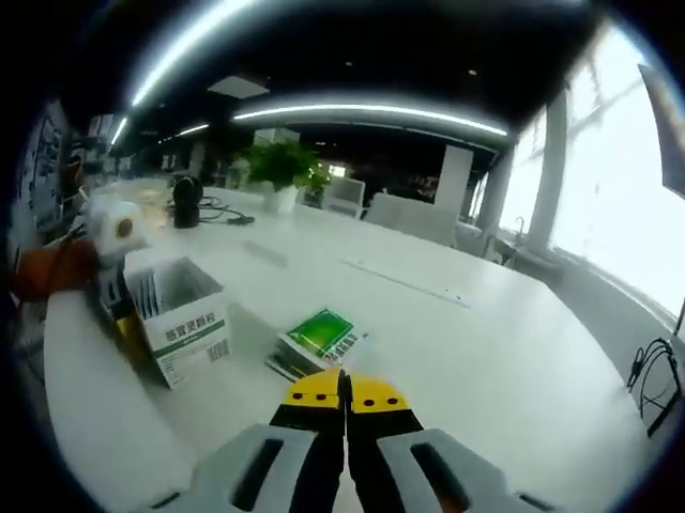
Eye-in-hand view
estimated depth of the white table @ (503, 353): 0.263 meters
additional distance the potted plant @ (280, 171) beyond the green ganmaoling bag @ (320, 337): 0.575 meters
point (521, 388) vs the box @ (180, 312) farther: Point (521, 388)
range to point (441, 293): 0.437 meters
farther of point (519, 203) and point (179, 187): Point (519, 203)
point (289, 258) depth estimate: 0.455 meters
point (415, 124) observed depth: 3.468 meters
depth at point (261, 220): 0.721 meters
